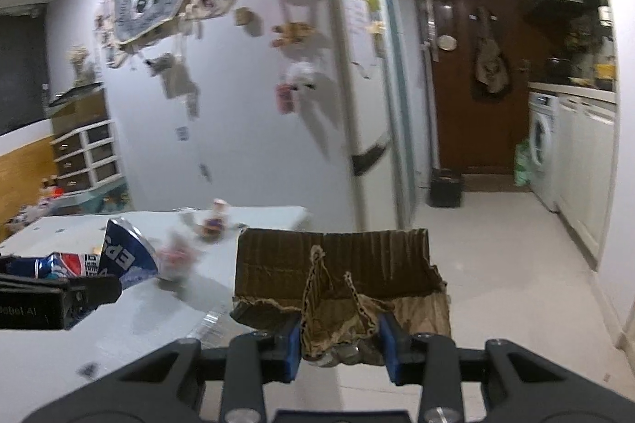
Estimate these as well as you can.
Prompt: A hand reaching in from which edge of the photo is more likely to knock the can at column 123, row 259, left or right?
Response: left

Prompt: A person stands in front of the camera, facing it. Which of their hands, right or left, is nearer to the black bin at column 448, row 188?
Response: left

